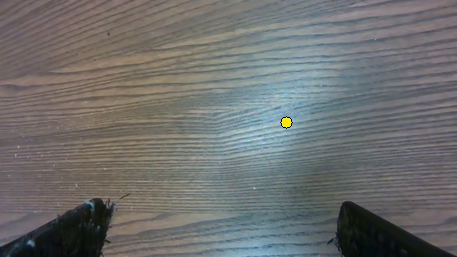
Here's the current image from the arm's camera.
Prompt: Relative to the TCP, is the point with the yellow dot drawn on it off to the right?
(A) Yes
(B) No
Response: (A) Yes

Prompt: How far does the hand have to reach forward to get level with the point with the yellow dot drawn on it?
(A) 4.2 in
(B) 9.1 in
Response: (A) 4.2 in

